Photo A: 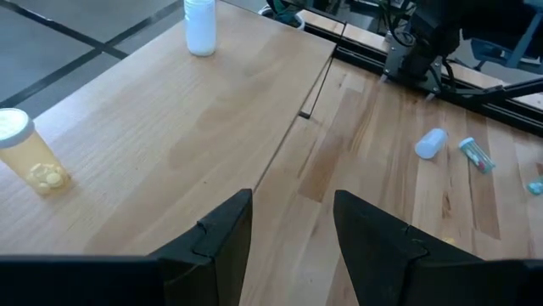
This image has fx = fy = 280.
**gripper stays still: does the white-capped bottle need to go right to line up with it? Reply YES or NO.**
YES

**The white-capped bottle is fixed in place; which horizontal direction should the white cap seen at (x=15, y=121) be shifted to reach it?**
right

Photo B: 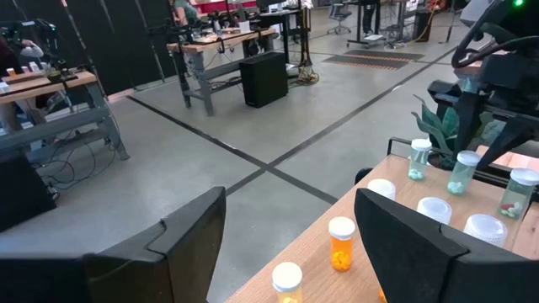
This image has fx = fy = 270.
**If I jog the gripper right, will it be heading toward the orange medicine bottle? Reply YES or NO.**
YES

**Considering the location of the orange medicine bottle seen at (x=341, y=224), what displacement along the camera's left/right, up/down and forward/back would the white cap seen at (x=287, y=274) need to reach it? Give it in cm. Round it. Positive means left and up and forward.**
[-6, 3, 4]

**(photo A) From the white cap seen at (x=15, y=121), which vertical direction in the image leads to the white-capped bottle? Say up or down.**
up

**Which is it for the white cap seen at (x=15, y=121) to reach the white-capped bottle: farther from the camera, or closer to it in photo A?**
farther

